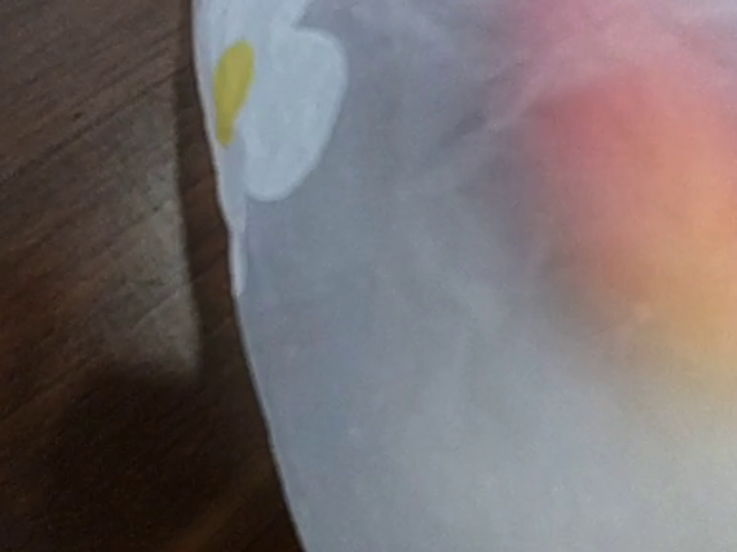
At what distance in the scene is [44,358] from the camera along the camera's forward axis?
10.9cm

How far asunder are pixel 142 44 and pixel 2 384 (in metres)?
0.072

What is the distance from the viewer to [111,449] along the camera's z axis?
110 mm

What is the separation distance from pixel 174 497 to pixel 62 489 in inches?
0.85

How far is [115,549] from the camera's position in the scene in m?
0.107

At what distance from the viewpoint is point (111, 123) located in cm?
11.8

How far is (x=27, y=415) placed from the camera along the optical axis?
0.351 ft

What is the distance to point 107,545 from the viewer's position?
0.107 m

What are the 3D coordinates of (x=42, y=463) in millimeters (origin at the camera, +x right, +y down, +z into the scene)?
(-61, 35, 106)

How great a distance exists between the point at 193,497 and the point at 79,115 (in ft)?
0.250

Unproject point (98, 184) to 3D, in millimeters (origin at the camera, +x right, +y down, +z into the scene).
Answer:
(-52, -17, 116)

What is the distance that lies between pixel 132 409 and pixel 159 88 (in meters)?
0.062

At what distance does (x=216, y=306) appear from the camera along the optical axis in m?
0.118

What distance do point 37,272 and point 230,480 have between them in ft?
0.173

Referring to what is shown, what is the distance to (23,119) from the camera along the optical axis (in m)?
0.114

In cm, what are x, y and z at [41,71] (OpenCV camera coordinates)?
(-6.7, -4.0, 11.5)

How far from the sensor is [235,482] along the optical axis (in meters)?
0.115

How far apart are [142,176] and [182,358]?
0.115 ft
